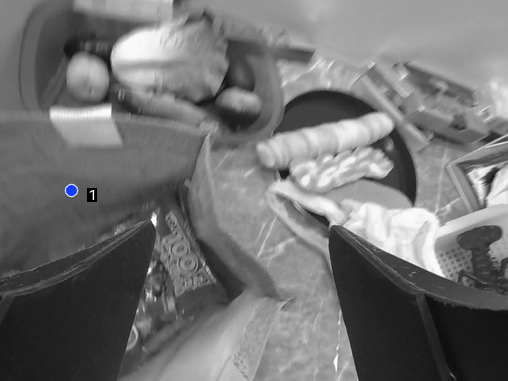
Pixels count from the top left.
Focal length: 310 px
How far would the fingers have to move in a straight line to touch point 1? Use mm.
217

